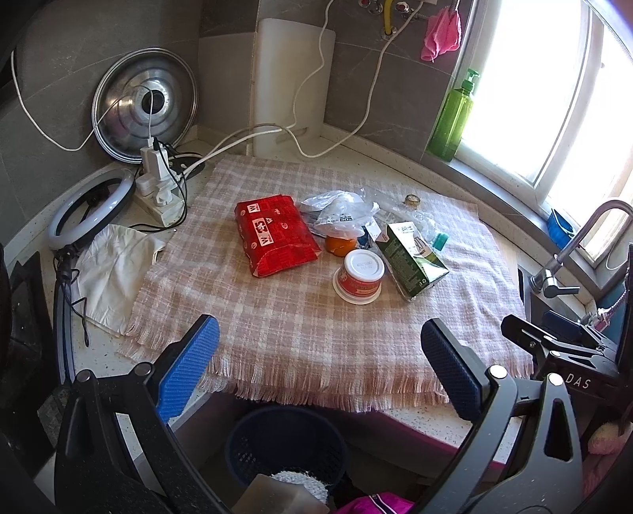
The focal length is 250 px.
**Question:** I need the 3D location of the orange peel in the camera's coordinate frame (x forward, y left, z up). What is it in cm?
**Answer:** (35.5, -3.2, 0.8)

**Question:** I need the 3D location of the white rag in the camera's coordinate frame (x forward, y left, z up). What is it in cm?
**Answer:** (28.5, 32.8, -2.9)

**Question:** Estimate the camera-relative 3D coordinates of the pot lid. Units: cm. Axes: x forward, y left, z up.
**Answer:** (37.3, 39.3, 33.6)

